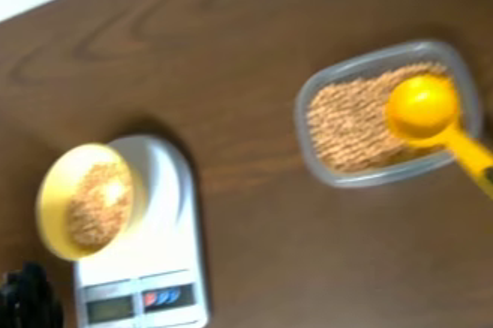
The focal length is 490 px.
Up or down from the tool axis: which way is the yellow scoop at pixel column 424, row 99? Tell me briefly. Move the gripper down.
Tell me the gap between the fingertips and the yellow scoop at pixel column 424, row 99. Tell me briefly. About 15.0in.
